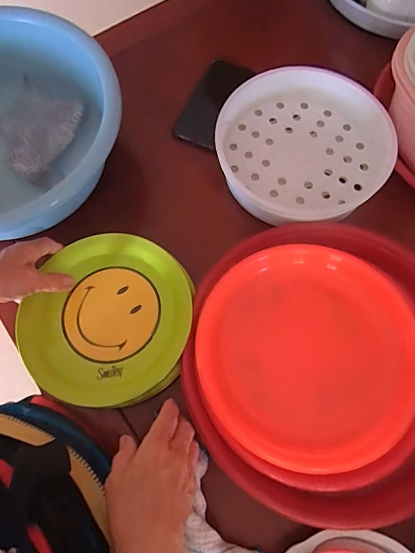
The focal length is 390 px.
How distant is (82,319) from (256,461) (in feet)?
0.806

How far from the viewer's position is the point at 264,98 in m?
0.560

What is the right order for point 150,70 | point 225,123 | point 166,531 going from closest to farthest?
point 166,531 → point 225,123 → point 150,70

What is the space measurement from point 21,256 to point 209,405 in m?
0.250

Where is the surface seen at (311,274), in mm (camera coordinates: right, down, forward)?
(121, -2, 450)

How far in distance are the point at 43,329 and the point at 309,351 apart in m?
0.309

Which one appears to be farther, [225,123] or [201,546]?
[225,123]

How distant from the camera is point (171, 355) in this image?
0.424 meters

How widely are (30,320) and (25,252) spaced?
93 millimetres

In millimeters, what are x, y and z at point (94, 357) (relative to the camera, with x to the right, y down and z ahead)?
(-126, 91, 434)

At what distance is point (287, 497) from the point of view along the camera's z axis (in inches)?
15.12

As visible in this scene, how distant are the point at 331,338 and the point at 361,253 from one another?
111mm

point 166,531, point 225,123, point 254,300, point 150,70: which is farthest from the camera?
point 150,70

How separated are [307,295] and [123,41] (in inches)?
21.26

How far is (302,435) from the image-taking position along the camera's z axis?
1.313 ft

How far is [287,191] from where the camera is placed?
0.514 meters

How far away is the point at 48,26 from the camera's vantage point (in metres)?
0.505

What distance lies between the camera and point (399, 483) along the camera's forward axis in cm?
38.3

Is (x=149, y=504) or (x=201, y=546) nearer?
(x=149, y=504)

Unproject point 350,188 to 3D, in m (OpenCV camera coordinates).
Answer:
(0.192, -0.118, 0.521)

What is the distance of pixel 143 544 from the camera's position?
276 mm

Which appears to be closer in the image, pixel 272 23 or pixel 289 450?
pixel 289 450

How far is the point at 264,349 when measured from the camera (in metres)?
0.440
